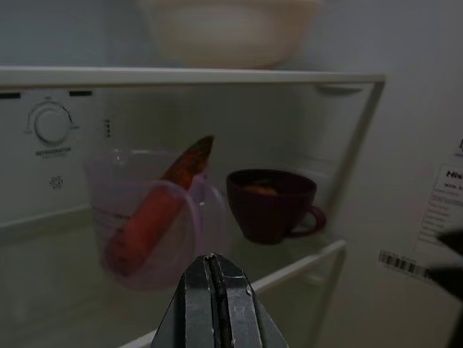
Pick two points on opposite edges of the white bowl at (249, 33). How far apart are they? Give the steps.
Physical size ≈ 13.8 cm
Edge pixels: (152, 33), (305, 33)
Size in the image = 305 - 152 = 153 px
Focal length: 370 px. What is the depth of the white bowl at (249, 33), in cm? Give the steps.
Distance = focal length * physical size / size in the image = 370 * 13.8 / 153 = 33.4 cm
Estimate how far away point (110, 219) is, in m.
0.325
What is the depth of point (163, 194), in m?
0.305
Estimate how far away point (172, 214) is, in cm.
31.1
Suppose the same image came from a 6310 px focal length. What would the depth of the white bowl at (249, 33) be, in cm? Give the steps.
Distance = focal length * physical size / size in the image = 6310 * 13.8 / 153 = 569.1 cm
